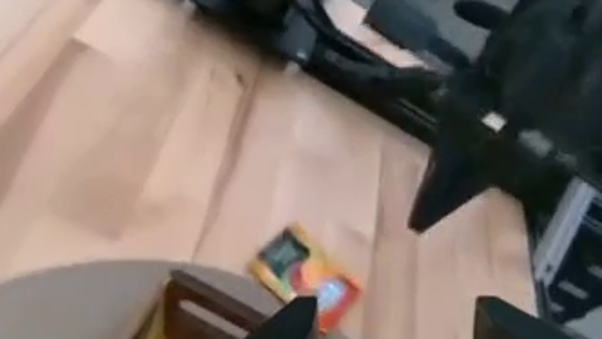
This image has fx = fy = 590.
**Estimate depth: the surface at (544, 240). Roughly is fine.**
0.60 metres

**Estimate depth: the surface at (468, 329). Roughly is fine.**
0.48 metres

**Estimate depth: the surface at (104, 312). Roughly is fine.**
0.34 metres

